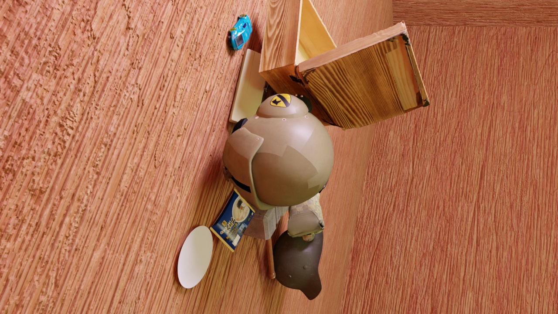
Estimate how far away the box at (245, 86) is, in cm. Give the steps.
Edges: (252, 50), (234, 123)
True size ≈ 18.6 cm
Size in the image = sqrt((252 - 234)^2 + (123 - 50)^2) = 75 px
Focal length ≈ 400 px
Distance from the camera = focal length * true size / size in the image = 400 * 18.6 / 75 = 99.2 cm
